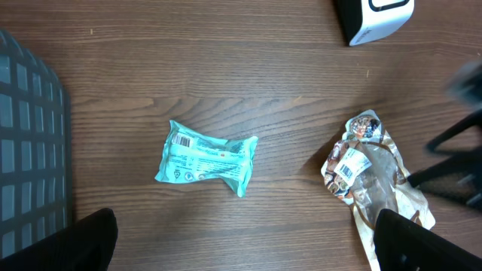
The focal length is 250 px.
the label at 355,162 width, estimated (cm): 3.4
